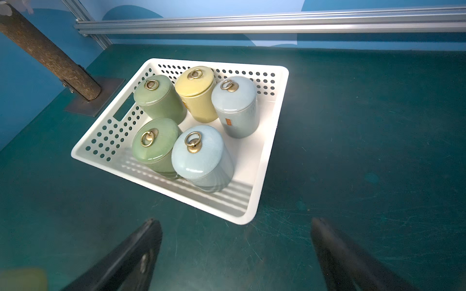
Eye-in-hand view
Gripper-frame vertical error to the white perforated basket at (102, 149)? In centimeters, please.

Down 7.4 cm

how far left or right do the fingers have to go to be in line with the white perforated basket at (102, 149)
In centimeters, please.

Left 26.2 cm

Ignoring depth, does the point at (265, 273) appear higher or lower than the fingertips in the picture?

Lower

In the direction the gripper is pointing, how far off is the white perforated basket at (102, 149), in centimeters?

21.9 cm

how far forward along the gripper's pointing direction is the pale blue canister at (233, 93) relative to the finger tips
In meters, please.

0.220 m

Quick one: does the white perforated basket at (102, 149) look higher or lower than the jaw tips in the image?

Higher

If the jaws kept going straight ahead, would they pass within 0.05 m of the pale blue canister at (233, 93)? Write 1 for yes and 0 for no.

1

